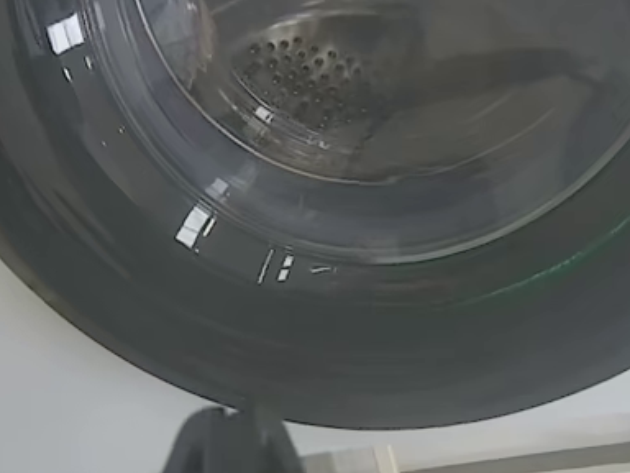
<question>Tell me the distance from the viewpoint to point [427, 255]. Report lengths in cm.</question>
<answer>The depth is 45.2 cm.</answer>
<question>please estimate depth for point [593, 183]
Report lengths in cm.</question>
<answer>It's roughly 42.9 cm from the lens.</answer>
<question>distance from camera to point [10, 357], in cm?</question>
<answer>I'd estimate 53.1 cm.</answer>
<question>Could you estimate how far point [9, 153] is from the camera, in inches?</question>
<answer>About 16.4 in from the camera.</answer>
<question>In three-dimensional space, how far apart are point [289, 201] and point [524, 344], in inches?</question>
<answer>I get 6.2 in.</answer>
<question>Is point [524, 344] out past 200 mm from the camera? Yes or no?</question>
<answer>yes</answer>
